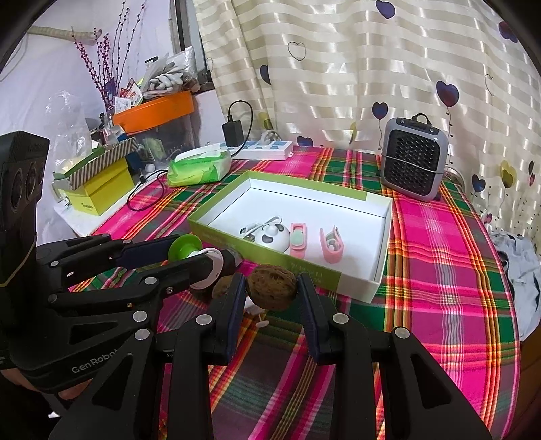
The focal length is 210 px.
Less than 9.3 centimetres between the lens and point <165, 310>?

nope

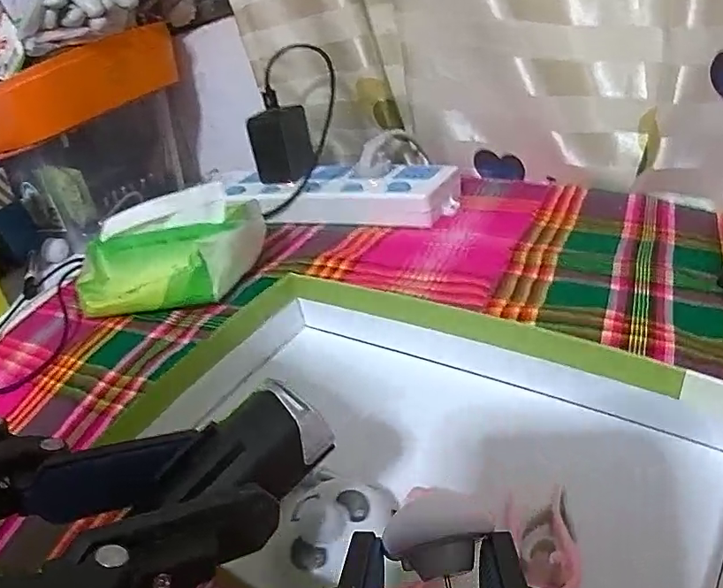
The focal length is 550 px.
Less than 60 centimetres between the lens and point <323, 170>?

yep

